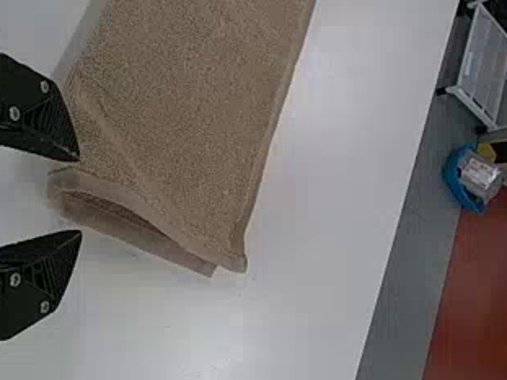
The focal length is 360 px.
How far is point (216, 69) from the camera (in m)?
0.29
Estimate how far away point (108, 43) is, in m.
0.25
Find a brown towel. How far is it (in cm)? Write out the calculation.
Position in the image: (176, 85)
Edges: (63, 87), (269, 140)
Span in pixels = sqrt((269 - 63)^2 + (140 - 87)^2) = 213 px
Actual span: about 17.1 cm
Distance = focal length * actual span / span in pixels = 360 * 17.1 / 213 = 28.9 cm
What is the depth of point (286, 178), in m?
0.33
